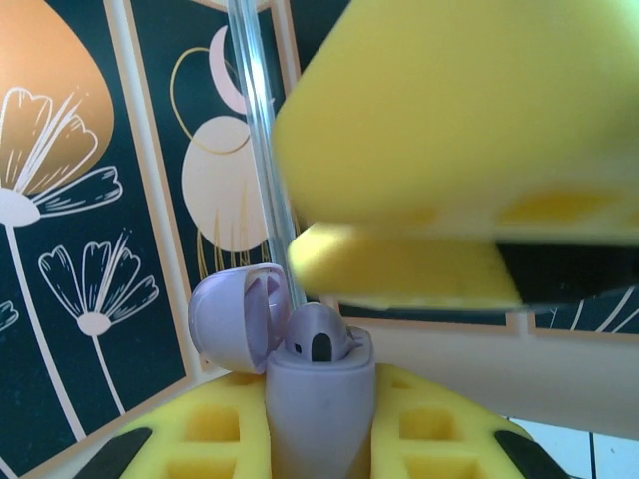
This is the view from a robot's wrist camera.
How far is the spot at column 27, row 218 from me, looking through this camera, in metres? approx. 0.458 metres
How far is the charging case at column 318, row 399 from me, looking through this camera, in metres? approx. 0.063 metres
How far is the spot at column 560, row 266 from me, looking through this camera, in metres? approx. 0.109 metres
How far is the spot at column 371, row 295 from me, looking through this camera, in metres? approx. 0.104 metres
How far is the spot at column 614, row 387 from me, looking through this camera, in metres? approx. 0.559 metres
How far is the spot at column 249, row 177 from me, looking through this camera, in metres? approx. 0.771 metres
